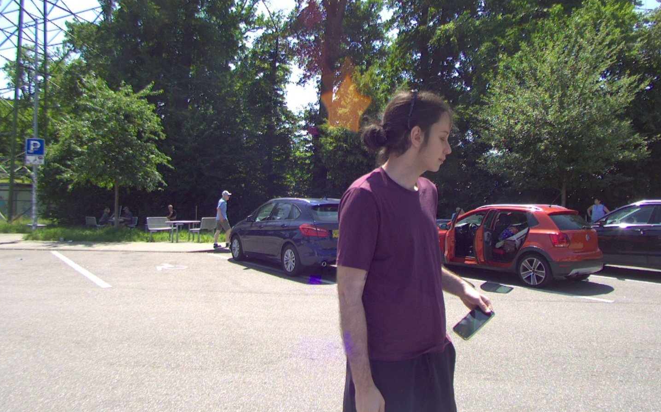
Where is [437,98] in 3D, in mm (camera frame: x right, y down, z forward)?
(376, -365, 1627)

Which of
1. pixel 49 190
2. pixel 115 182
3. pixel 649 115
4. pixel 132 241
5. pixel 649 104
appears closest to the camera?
pixel 132 241

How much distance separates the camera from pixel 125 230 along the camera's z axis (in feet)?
59.6

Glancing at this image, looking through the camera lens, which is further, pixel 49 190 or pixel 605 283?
pixel 49 190

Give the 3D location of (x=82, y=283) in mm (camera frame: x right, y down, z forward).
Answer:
(-4383, 1321, 7883)

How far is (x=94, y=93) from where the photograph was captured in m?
17.4

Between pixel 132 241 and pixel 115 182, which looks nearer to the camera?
pixel 132 241

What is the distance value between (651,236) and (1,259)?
48.8 feet

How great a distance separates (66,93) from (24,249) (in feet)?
56.6

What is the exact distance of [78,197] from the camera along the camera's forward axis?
96.0 feet

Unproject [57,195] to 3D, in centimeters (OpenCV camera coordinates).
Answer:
(-1834, -71, 2977)

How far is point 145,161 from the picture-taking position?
18621 mm

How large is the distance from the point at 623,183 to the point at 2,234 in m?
27.2

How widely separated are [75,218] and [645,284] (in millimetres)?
31095

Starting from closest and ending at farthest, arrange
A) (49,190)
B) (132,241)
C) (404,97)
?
(404,97) → (132,241) → (49,190)

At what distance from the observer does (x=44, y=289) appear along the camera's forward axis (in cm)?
737

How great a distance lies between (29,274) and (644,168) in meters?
23.8

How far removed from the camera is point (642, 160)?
19897mm

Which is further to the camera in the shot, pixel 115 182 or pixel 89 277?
pixel 115 182

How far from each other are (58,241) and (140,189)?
13.8 ft

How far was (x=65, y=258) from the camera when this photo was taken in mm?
11322

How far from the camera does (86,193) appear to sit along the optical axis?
95.9 feet

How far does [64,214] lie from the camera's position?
29.2 meters
